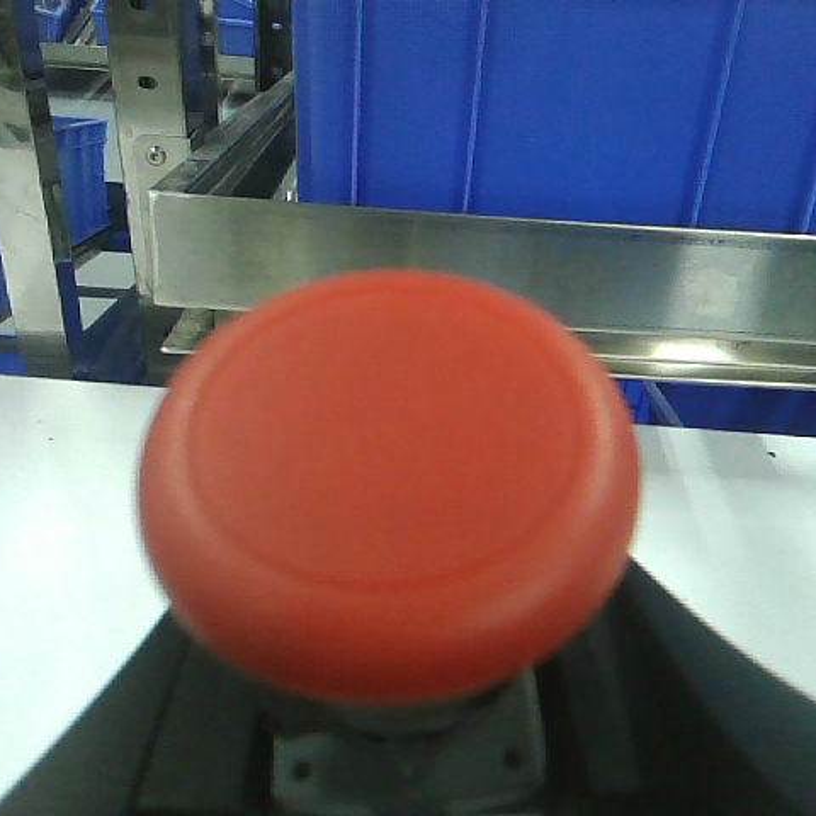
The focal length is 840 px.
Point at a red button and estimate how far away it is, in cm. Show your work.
Location: (391, 475)
Opposite edges: (141, 487), (636, 487)
Apparent size = 636 − 141 = 495 px
Real size ≈ 4.3 cm
Distance = focal length × real size ÷ apparent size = 840 × 4.3 ÷ 495 = 7.3 cm
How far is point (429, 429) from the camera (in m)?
0.076
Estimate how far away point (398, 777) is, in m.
0.085
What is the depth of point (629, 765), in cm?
8.1
